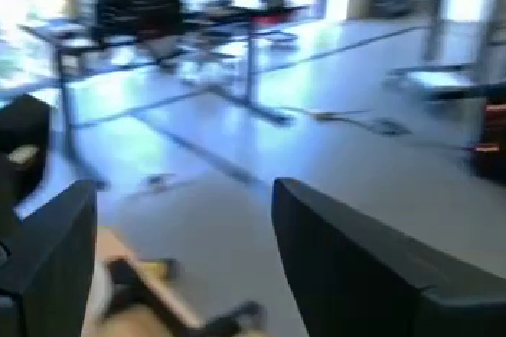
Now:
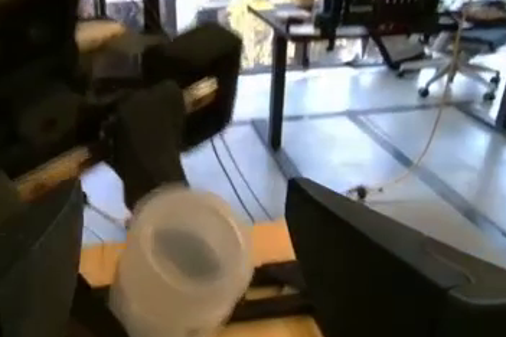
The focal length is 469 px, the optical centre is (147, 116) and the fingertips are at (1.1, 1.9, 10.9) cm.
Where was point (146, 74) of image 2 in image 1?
out of view
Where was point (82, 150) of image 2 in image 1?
out of view
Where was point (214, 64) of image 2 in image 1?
[32, 132]
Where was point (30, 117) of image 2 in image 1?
out of view
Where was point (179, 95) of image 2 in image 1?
[7, 159]
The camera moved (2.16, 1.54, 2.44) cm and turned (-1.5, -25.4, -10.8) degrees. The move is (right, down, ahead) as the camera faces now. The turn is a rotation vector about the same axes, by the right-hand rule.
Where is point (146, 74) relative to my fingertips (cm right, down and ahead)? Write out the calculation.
Same point in image 1: out of view, so can't triangulate
Depth ≈ 19.9 cm
Right of the camera = (x − centre x) × depth / focal length = (146 − 147) × 19.9 / 469 = 0.0 cm
Down from the camera = (y − centre y) × depth / focal length = (74 − 116) × 19.9 / 469 = -1.8 cm
Offset = (right, down, depth) − fingertips = (0.0, -1.8, 19.9) − (1.1, 1.9, 10.9) = (-1.1, -3.7, 9.0) cm
If I closed now, would that point be between the fingertips? no
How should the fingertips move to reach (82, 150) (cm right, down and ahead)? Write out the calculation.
Same point in image 1: out of view, so can't triangulate
Depth ≈ 17.2 cm
Right of the camera = (x − centre x) × depth / focal length = (82 − 147) × 17.2 / 469 = -2.4 cm
Down from the camera = (y − centre y) × depth / focal length = (150 − 116) × 17.2 / 469 = 1.2 cm
Offset = (right, down, depth) − fingertips = (-2.4, 1.2, 17.2) − (1.1, 1.9, 10.9) = (-3.5, -0.7, 6.3) cm
If I closed now, would that point be between the fingertips? no
